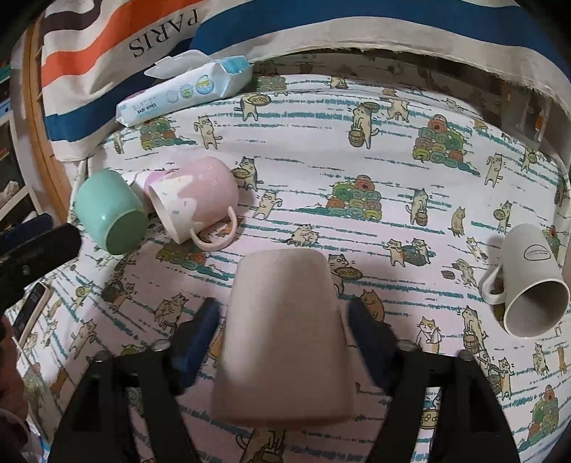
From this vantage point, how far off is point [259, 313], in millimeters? about 92 millimetres
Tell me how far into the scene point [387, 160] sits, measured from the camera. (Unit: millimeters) about 238 millimetres
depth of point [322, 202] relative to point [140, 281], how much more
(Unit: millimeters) about 86 millimetres
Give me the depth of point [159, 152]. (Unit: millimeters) about 306 millimetres
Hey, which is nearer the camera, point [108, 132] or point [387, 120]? point [387, 120]
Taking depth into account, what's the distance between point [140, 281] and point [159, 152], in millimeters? about 213 millimetres
